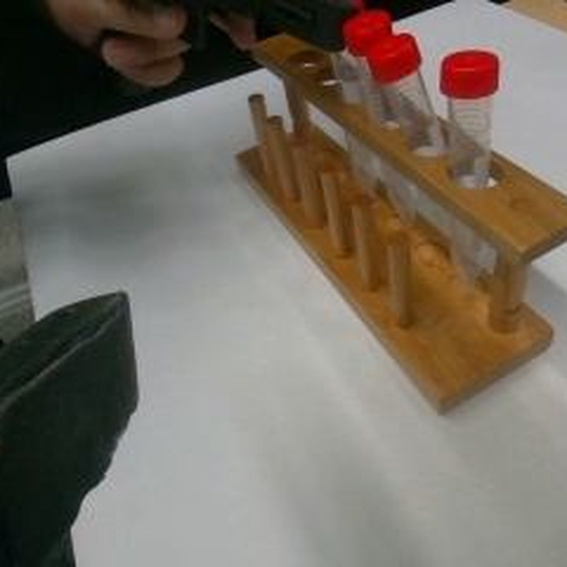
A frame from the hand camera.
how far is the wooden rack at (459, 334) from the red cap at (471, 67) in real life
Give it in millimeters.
120 mm.
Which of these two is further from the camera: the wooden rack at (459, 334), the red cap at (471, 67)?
The wooden rack.
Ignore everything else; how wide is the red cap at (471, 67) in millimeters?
19 mm.
